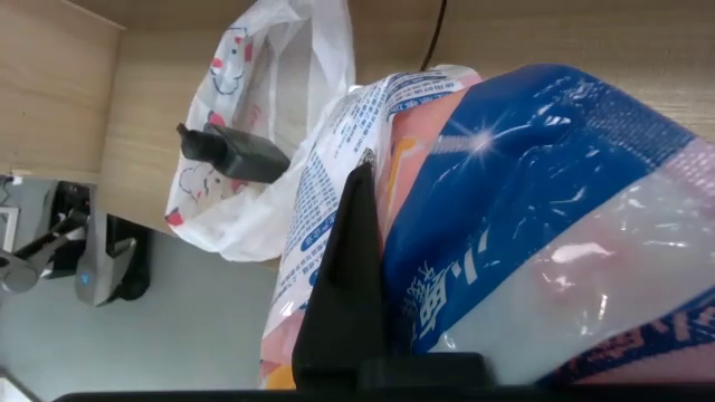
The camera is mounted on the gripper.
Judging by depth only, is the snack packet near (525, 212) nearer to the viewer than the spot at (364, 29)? Yes.
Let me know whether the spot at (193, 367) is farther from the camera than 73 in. No.
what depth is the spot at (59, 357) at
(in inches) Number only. 74.6
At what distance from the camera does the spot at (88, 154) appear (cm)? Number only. 66.2
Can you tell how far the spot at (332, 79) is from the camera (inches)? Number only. 15.7
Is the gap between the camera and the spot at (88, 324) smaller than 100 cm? No.
